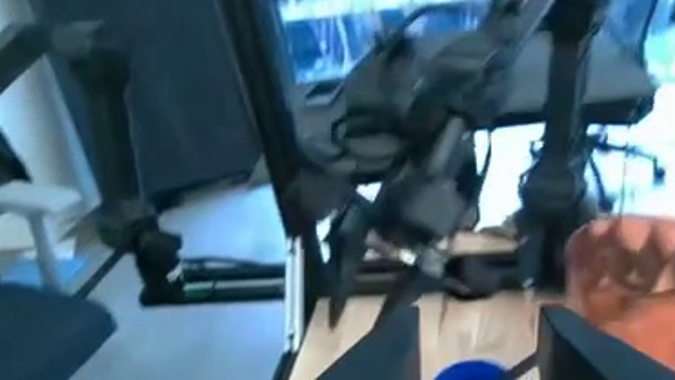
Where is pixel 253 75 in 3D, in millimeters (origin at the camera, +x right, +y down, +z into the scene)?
(-99, -140, 762)

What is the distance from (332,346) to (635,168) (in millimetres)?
2582

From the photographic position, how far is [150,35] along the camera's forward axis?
3.04 metres

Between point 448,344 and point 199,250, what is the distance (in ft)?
7.88

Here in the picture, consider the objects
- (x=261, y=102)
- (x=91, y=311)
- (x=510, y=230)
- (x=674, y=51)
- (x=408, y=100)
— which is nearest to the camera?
(x=408, y=100)

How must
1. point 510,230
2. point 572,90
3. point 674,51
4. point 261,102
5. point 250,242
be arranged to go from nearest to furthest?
1. point 572,90
2. point 261,102
3. point 510,230
4. point 250,242
5. point 674,51

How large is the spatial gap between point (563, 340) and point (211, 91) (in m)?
3.17

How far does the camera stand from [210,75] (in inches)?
122.83

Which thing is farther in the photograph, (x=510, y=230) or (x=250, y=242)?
(x=250, y=242)

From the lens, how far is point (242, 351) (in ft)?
7.07

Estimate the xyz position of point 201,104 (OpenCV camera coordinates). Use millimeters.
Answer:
(-672, -427, 3166)

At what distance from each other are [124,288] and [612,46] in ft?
7.43

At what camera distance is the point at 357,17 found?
3.80 m

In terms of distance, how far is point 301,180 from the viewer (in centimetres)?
79.6

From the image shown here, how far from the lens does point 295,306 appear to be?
82.1 cm

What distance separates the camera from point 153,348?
228.3 cm

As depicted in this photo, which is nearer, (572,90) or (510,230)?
(572,90)

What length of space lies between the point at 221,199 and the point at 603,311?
3.22m

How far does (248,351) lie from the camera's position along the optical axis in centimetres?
214.8

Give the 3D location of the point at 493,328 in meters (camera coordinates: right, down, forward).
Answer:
(0.207, 0.182, 0.750)

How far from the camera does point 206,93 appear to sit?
3.15 metres

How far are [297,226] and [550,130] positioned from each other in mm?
363

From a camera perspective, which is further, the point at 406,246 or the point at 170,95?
the point at 170,95
